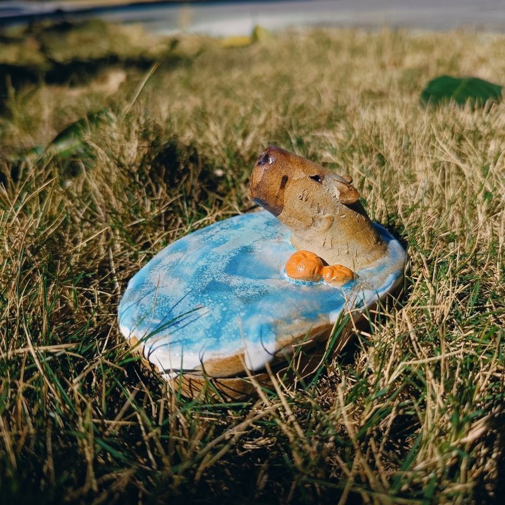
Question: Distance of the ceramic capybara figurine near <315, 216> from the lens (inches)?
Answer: 10.1 in

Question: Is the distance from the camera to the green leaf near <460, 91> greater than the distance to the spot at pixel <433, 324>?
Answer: yes

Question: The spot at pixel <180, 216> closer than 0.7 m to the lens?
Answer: yes

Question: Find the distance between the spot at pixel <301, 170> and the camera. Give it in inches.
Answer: 10.1 in

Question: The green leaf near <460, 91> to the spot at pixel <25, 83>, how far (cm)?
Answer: 32.4 cm

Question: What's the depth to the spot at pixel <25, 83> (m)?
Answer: 0.569 m

